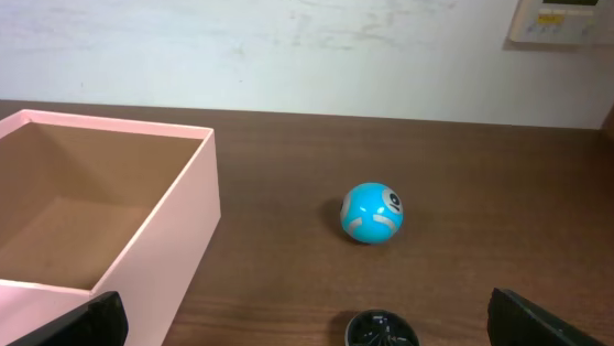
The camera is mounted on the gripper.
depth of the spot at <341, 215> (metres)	0.353
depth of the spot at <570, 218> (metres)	0.419
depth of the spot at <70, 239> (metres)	0.332
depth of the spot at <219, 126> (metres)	0.562
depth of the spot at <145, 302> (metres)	0.216
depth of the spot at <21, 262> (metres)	0.303
